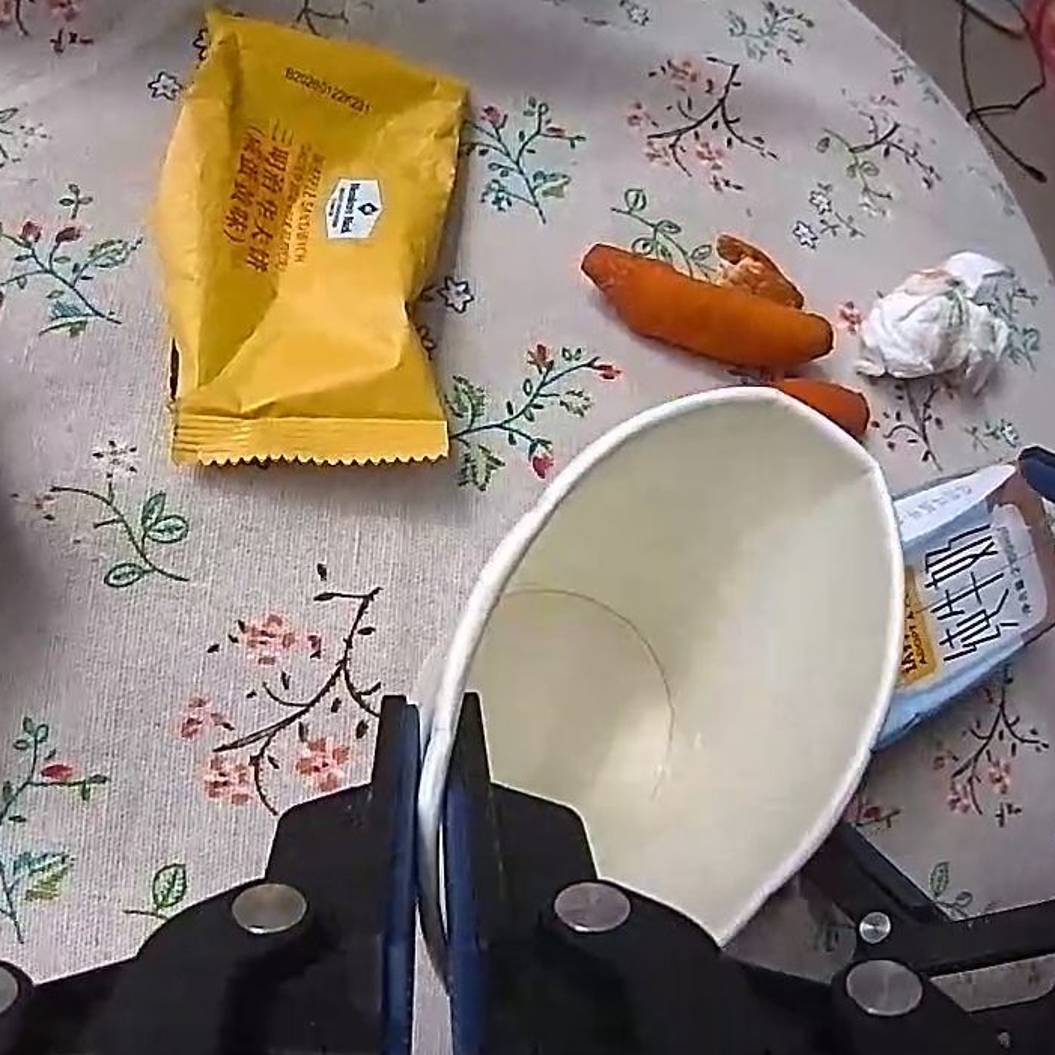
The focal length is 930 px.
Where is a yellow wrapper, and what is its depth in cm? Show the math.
Location: (309, 172)
Edges: (156, 234), (434, 250)
Apparent size = √((434 − 156)² + (250 − 234)²) = 278 px
Actual size ≈ 6.4 cm
Distance from the camera = focal length × actual size ÷ apparent size = 930 × 6.4 ÷ 278 = 21.4 cm
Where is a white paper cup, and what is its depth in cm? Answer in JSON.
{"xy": [676, 647], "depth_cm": 14.8}
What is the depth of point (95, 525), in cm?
18.7
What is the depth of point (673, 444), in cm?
12.4
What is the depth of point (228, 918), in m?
0.077
